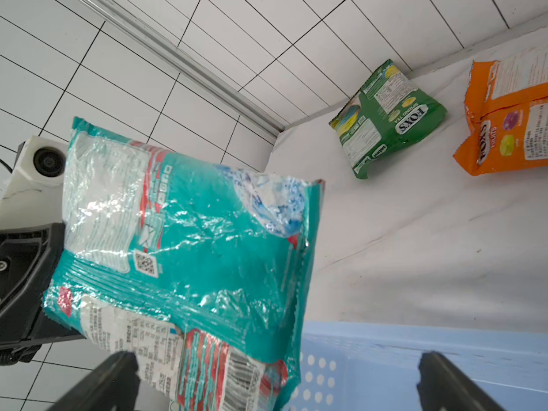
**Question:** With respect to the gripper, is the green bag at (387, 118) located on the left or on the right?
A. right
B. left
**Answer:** A. right

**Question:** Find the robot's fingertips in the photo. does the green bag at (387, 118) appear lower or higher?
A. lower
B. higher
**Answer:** B. higher

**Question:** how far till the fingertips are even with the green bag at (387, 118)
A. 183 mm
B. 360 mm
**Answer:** B. 360 mm

